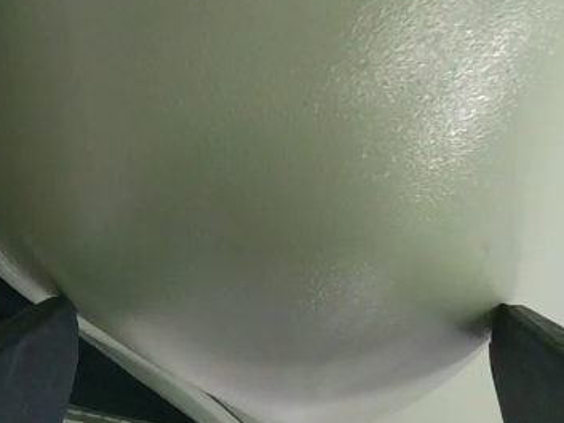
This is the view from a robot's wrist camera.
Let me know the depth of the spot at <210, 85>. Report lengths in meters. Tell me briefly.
It's about 0.121 m away.
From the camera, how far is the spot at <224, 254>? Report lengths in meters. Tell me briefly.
0.134 m.
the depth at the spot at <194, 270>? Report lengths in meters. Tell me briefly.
I'd estimate 0.136 m.
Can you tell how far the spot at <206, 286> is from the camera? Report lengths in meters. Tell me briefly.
I'd say 0.138 m.
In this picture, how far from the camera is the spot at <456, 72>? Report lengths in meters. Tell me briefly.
0.129 m, roughly.
